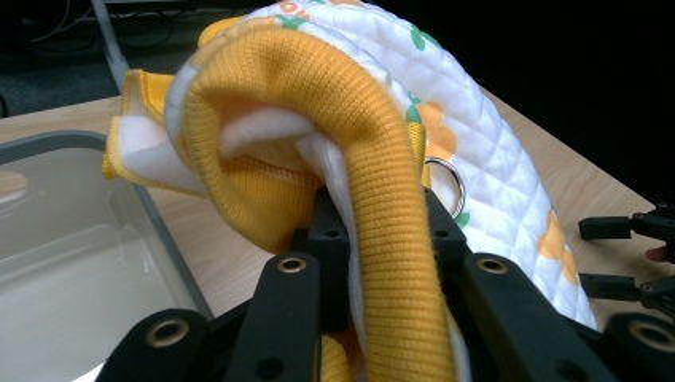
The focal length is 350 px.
> dist the tub at (x=56, y=239) to the spot at (x=64, y=315)? (Unit: millimeters) Roughly is fine. Format: JSON
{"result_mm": 58}
> dist the spot at (x=164, y=301) to the spot at (x=102, y=244)? (Unit: millimeters) Roughly is fine. Format: JSON
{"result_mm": 68}
> dist the spot at (x=378, y=190) to the spot at (x=204, y=166)? (Unit: millimeters) Roughly is fine. Format: JSON
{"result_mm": 46}
> dist the spot at (x=34, y=360) to the spot at (x=129, y=300)? (Unit: millimeters) Roughly is fine. Format: JSON
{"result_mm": 55}
> Would you say the spot at (x=164, y=301) lies more than 100 mm from where the camera is? Format: JSON
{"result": true}
